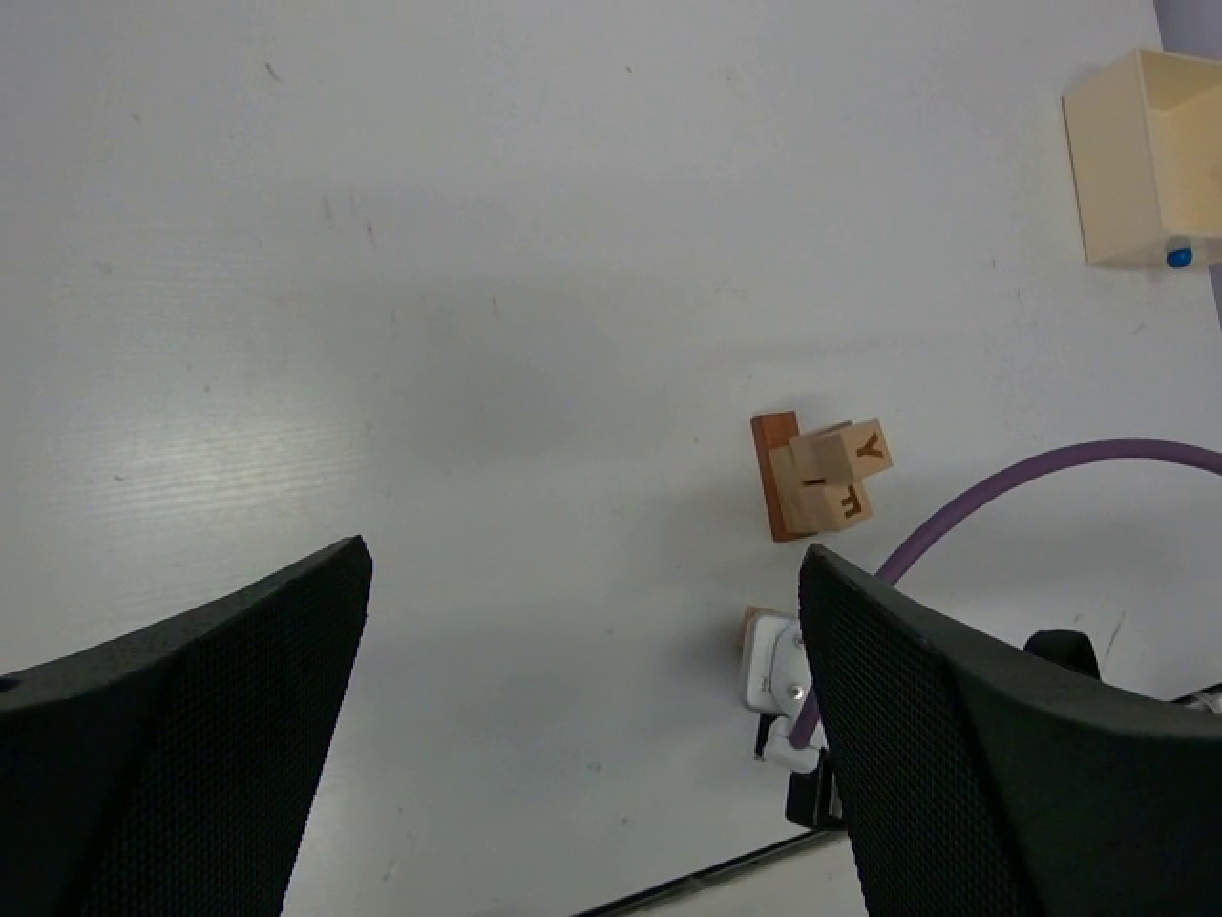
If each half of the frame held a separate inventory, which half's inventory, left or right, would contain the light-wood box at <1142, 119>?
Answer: right
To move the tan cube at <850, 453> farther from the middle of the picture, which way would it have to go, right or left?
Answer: right
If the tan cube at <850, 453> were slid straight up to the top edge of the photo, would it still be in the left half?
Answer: no
